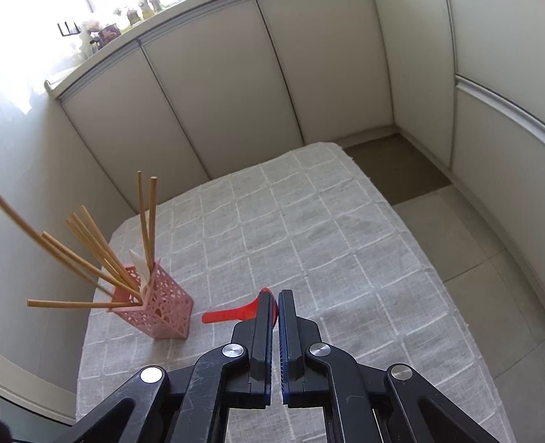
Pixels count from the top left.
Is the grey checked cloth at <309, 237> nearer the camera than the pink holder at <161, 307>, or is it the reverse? The pink holder
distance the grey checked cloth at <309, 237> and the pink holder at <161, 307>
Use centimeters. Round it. 23 cm
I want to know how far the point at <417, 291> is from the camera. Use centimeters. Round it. 27 cm
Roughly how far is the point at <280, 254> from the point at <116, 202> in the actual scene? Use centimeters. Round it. 86 cm
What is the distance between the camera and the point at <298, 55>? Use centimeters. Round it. 73 cm
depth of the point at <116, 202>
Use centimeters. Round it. 93 cm
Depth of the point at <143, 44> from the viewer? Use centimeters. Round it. 62 cm
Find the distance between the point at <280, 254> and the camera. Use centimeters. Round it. 38 cm
